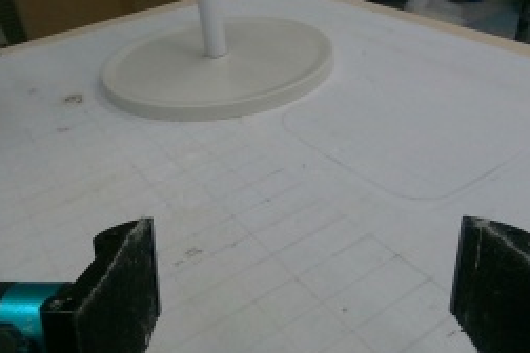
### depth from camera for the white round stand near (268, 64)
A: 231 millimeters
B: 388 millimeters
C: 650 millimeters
B

